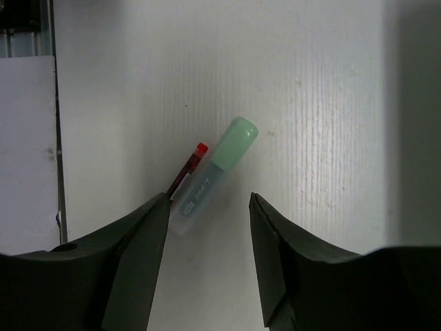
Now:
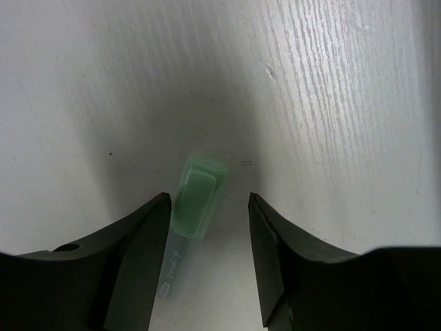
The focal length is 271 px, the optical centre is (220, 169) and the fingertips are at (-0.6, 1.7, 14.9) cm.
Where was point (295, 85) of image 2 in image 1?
[311, 93]
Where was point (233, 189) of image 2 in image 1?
[257, 149]
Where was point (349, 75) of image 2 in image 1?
[343, 95]
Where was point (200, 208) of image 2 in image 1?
[235, 149]
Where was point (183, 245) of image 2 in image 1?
[215, 175]
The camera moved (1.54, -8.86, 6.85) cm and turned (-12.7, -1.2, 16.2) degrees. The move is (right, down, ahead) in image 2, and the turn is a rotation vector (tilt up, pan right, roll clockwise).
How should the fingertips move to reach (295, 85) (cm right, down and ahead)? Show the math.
In image 1: (311, 93)
Lens distortion: small
Without the rotation = (311, 93) rotated by (12.7, 1.2, -16.2) degrees = (291, -4)
Disparity in y = -4 - 85 = -89 px
Pixels from centre = -4 - 169 = -173 px
Depth = (focal length * move down - pixels from centre * move ahead) / disparity = (271 * (-8.86) - (-173) * 6.85) / (-89) = (-2401.06 - (-1185.05)) / (-89) = -1216.01 / (-89) = 13.7 cm
Right of the camera = (x - centre x) * depth / focal length = (295 - 220) * 13.7 / 271 = 3.8 cm
Down from the camera = (y - centre y) * depth / focal length = (85 - 169) * 13.7 / 271 = -4.2 cm
From the fingertips = (right, down, depth) - fingertips = (3.8, -4.2, 13.7) - (-0.6, 1.7, 14.9) = (4.4, -5.9, -1.2) cm
Between the fingers? no
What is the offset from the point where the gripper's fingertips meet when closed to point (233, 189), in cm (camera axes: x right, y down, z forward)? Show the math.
In image 1: (257, 149)
Lens distortion: small
Without the rotation = (257, 149) rotated by (12.7, 1.2, -16.2) degrees = (248, 76)
Disparity in y = 76 - 189 = -113 px
Pixels from centre = 76 - 169 = -93 px
Depth = (focal length * move down - pixels from centre * move ahead) / disparity = (271 * (-8.86) - (-93) * 6.85) / (-113) = (-2401.06 - (-637.05)) / (-113) = -1764.01 / (-113) = 15.6 cm
Right of the camera = (x - centre x) * depth / focal length = (233 - 220) * 15.6 / 271 = 0.7 cm
Down from the camera = (y - centre y) * depth / focal length = (189 - 169) * 15.6 / 271 = 1.2 cm
From the fingertips = (right, down, depth) - fingertips = (0.7, 1.2, 15.6) - (-0.6, 1.7, 14.9) = (1.3, -0.5, 0.7) cm
Between the fingers? maybe
